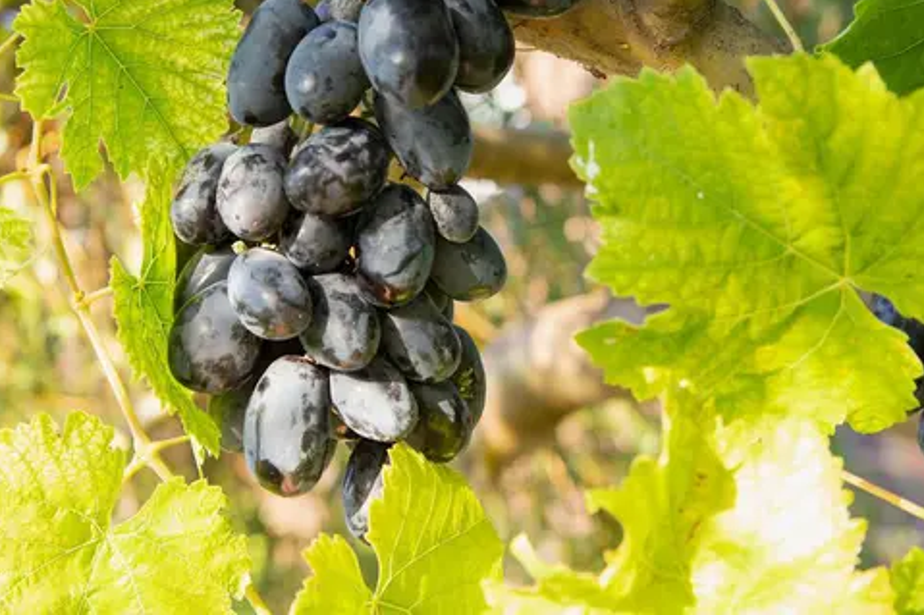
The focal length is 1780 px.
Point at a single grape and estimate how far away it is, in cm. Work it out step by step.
Pixel: (288, 427)
Opposite edges: (282, 496), (294, 357)
Size in pixels = sqrt((294 - 282)**2 + (496 - 357)**2) = 140 px
True size ~ 3.0 cm
Depth = focal length * true size / size in pixels = 1780 * 3.0 / 140 = 38.1 cm
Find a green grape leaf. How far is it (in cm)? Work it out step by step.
Pixel: (157, 311)
Opposite edges: (153, 168), (195, 446)
Size in pixels = sqrt((195 - 153)**2 + (446 - 168)**2) = 281 px
True size ~ 6.3 cm
Depth = focal length * true size / size in pixels = 1780 * 6.3 / 281 = 39.9 cm
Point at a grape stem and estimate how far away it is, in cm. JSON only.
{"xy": [897, 502], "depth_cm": 34.4}
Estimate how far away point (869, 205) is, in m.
0.33
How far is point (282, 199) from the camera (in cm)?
37.8
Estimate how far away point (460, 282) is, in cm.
39.1
